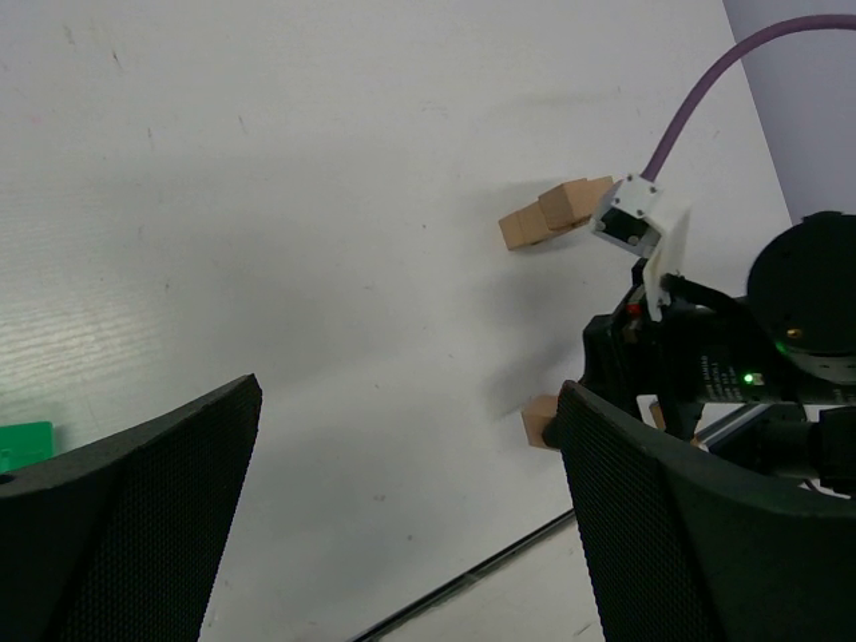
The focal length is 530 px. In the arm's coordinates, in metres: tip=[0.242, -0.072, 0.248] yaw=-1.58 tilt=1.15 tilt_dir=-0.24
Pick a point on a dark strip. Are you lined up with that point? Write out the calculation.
Dark strip: at (495, 562)
Where the gripper would land if lowered straight down: (258, 413)
Gap right in the picture ≈ 0.200 m
Gap up in the picture ≈ -0.115 m
Picture right, in the arm's axes = (cos(yaw), sin(yaw)) = (cos(-1.58), sin(-1.58)) = (-0.009, -1.000)
Picture up, in the arm's axes = (-sin(yaw), cos(yaw)) = (1.000, -0.009)
Move = gap right · picture right + gap up · picture up = 0.200 · (-0.009, -1.000) + (-0.115) · (1.000, -0.009) = (-0.117, -0.199) m
Target = tip + move = (0.242, -0.072) + (-0.117, -0.199) = (0.125, -0.271) m
Distance to move = √((-0.117)² + (-0.199)²) = 0.231 m
Lined up (within 0.02 m)? 0.231 ≥ 0.02, so no
